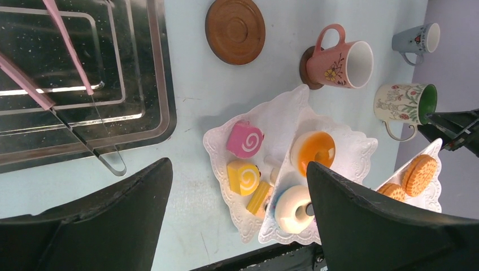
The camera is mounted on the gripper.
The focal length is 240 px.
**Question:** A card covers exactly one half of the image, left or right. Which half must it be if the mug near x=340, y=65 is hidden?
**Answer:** right

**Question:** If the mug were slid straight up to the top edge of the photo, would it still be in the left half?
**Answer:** no

